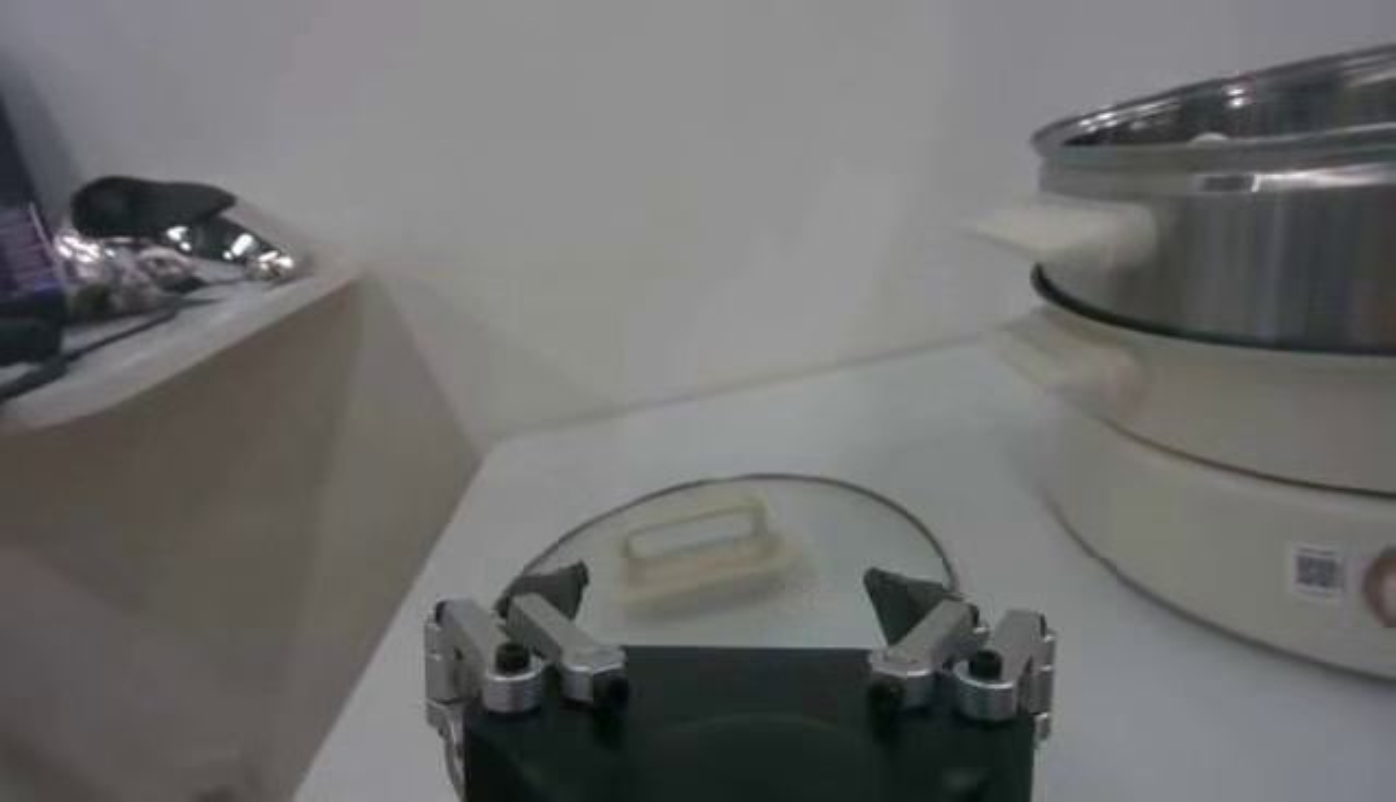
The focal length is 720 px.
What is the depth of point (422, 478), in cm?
74.8
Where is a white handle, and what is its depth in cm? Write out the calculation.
Location: (1069, 232)
Edge pixels: (978, 222), (1154, 241)
Span in pixels = sqrt((1154 - 978)**2 + (241 - 222)**2) = 177 px
True span ~ 7.5 cm
Depth = focal length * true span / span in pixels = 720 * 7.5 / 177 = 30.5 cm
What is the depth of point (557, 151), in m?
0.627
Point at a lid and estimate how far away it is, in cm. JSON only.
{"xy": [729, 561], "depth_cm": 40.0}
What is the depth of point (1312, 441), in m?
0.260
